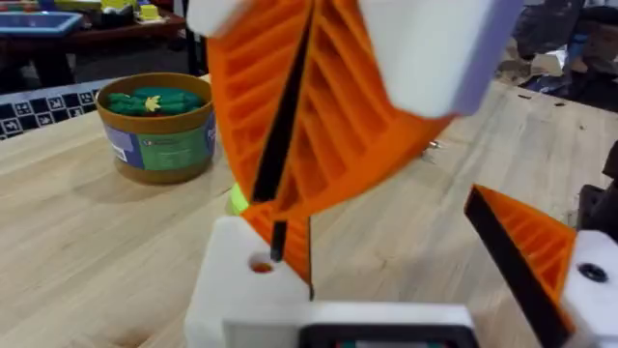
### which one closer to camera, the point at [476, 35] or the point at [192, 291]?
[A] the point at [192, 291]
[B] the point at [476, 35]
[B]

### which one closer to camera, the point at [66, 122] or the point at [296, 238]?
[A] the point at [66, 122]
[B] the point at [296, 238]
[B]

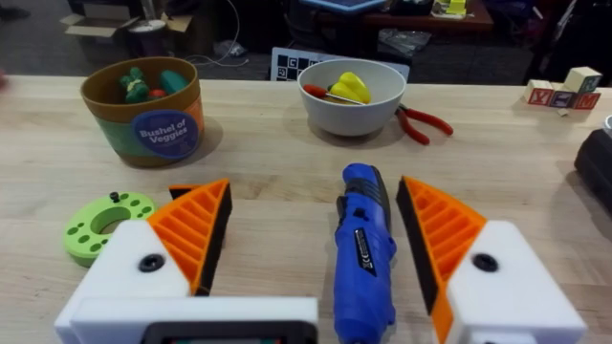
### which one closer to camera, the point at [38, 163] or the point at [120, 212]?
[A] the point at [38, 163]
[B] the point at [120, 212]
[B]

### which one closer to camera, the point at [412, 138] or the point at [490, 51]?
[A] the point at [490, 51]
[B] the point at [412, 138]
[B]

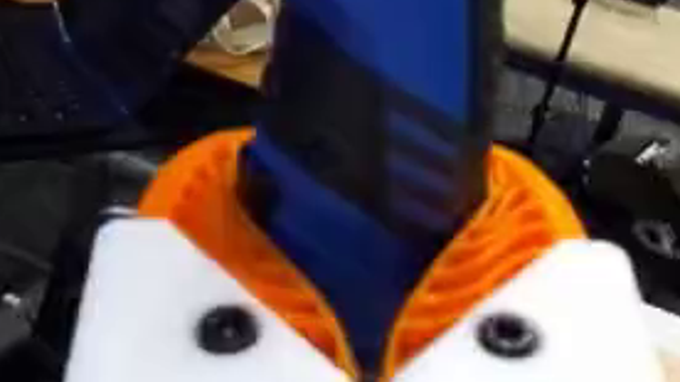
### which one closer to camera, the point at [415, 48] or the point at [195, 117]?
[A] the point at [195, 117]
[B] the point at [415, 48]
[B]

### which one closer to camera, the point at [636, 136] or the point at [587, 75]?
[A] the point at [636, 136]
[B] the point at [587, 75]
[B]

